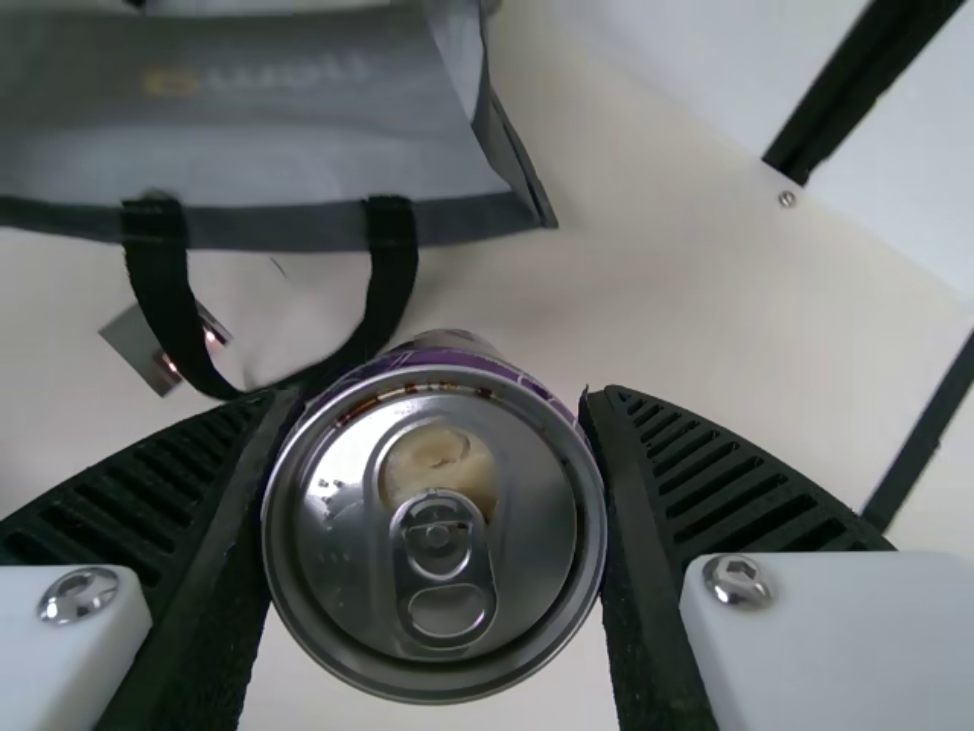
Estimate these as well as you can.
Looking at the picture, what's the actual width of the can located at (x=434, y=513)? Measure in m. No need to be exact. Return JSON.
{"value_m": 0.05}
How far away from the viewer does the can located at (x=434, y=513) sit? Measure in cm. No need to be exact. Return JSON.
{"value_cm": 9}
